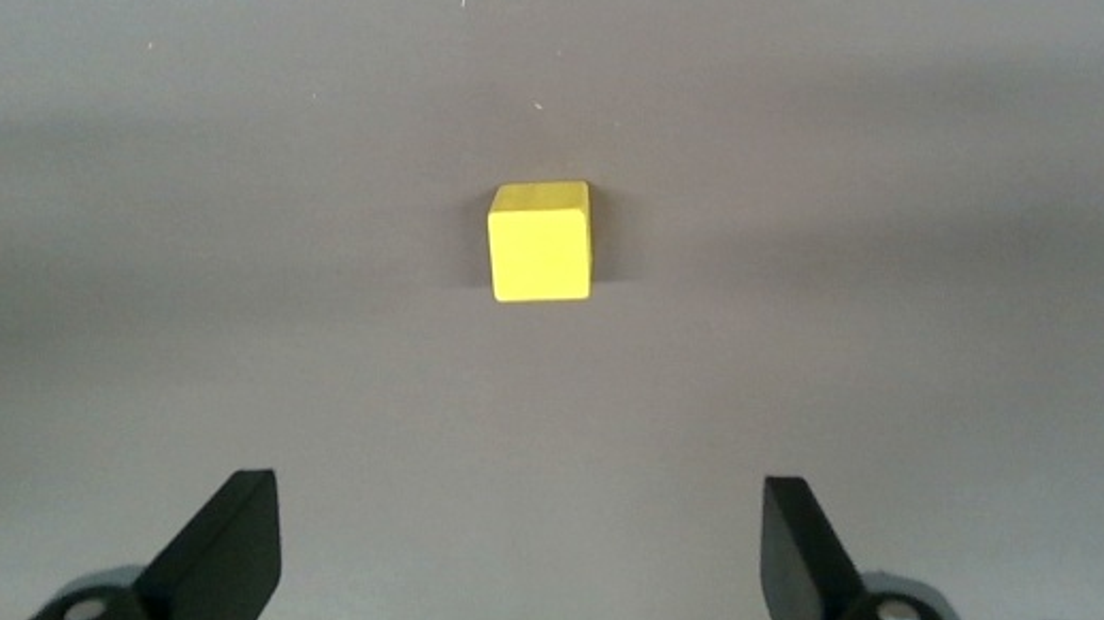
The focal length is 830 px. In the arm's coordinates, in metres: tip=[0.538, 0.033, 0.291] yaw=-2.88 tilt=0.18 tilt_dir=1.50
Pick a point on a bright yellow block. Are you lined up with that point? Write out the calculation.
Bright yellow block: pixel (538, 220)
Where the gripper would land: (589, 150)
Offset right in the image ≈ -0.024 m
Offset up in the image ≈ -0.024 m
Image right, in the arm's axes = (cos(yaw), sin(yaw)) = (cos(-2.88), sin(-2.88)) = (-0.966, -0.259)
Image up, in the arm's axes = (-sin(yaw), cos(yaw)) = (0.259, -0.966)
Move = offset right × image right + offset up × image up = -0.024 × (-0.966, -0.259) + (-0.024) × (0.259, -0.966) = (0.017, 0.029) m
Target = tip + move = (0.538, 0.033) + (0.017, 0.029) = (0.555, 0.062) m
Length of the move = √(0.017² + 0.029²) = 0.034 m
Lined up (within 0.02 m)? 0.034 ≥ 0.02, so no
